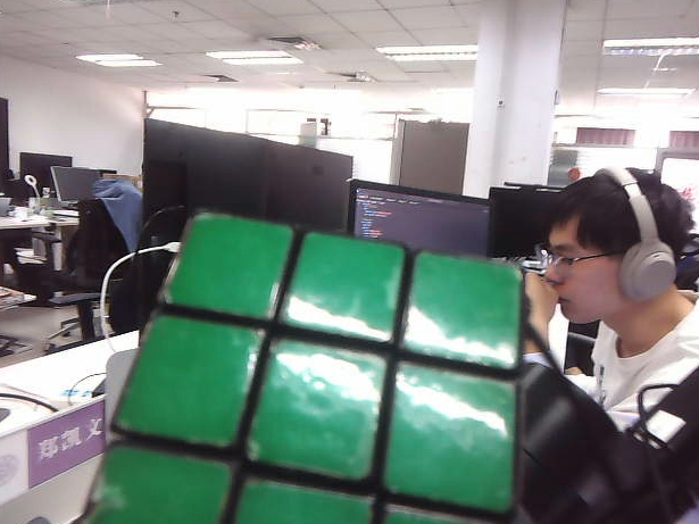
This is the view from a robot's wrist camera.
**Can you tell me whether the spot at x=101, y=363 or the spot at x=213, y=97 is closer to the camera?
1. the spot at x=101, y=363
2. the spot at x=213, y=97**
1

**Let me know the depth of the spot at x=572, y=207.
1. 0.50m
2. 1.98m
3. 0.79m
4. 1.25m**
3

**How far off is the spot at x=161, y=43 from whoever took this picture?
1. 6.10m
2. 28.32m
3. 61.05m
4. 13.14m**
1

